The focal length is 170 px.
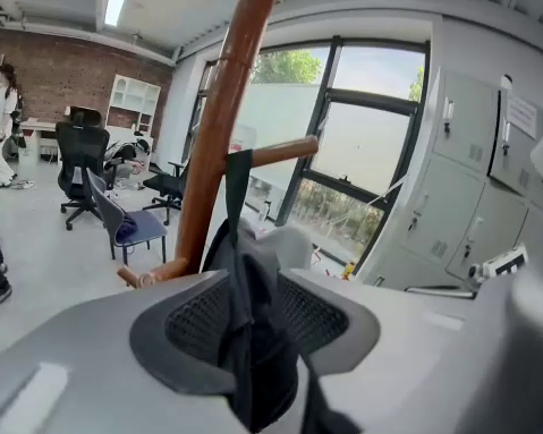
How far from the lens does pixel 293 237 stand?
1.081 meters

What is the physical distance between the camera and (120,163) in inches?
71.35

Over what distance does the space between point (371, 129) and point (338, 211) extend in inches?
32.95

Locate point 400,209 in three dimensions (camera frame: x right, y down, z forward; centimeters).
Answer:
(70.3, -2.1, 82.9)

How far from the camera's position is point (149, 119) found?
116.01 inches

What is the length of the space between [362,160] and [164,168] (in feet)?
12.369

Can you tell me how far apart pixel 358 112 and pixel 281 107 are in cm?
93.1

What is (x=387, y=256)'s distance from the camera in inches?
31.11

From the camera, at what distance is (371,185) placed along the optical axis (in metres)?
1.421

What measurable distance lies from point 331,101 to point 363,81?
1.266ft

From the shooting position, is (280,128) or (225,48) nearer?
(225,48)

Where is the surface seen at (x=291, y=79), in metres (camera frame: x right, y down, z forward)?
(0.285, -1.641, 1.663)

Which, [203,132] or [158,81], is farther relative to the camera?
[158,81]

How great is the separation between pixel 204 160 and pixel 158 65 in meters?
4.636

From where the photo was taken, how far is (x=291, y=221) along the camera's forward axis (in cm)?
203.0

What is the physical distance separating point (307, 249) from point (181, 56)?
4469 mm

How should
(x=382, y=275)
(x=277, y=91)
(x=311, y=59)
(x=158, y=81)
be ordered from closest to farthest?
(x=382, y=275)
(x=311, y=59)
(x=277, y=91)
(x=158, y=81)

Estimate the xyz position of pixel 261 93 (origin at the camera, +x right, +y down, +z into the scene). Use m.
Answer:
(-0.112, -1.677, 1.949)

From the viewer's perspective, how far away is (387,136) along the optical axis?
1.247m

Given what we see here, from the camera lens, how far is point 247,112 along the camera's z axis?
2.135 metres

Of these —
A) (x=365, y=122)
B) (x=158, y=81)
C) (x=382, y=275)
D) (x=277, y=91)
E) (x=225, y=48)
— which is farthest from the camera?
(x=158, y=81)

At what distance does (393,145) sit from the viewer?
4.044 feet

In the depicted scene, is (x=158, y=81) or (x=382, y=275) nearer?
(x=382, y=275)
